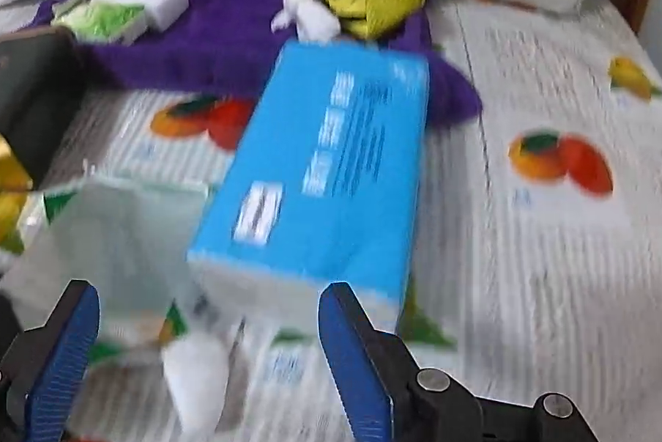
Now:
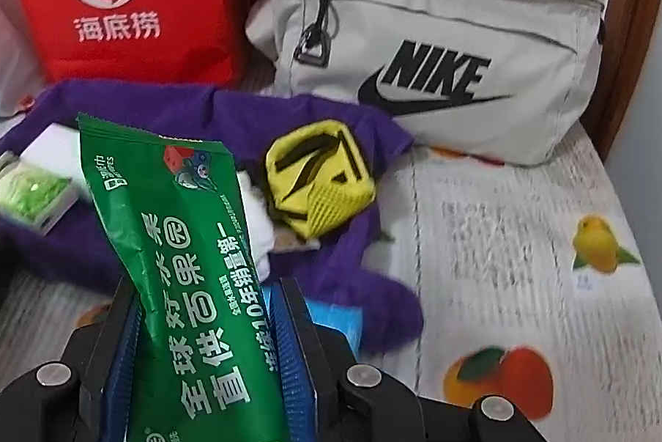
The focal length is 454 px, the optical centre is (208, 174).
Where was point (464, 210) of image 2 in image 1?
[505, 35]
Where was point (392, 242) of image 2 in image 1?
[443, 51]
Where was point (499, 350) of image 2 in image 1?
[553, 137]
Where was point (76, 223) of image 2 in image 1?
[148, 43]
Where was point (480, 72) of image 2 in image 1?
out of view
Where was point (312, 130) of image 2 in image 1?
out of view
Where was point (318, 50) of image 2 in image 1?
out of view
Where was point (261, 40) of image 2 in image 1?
out of view
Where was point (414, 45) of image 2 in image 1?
out of view
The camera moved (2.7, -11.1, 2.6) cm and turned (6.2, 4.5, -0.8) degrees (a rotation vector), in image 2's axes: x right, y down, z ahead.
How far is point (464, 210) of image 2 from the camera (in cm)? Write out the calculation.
Same point in image 1: (505, 35)
Lens distortion: too large to triangulate
Depth ≈ 32.9 cm
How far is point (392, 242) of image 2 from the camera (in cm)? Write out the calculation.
Same point in image 1: (443, 51)
Lens distortion: too large to triangulate
Depth ≈ 31.6 cm
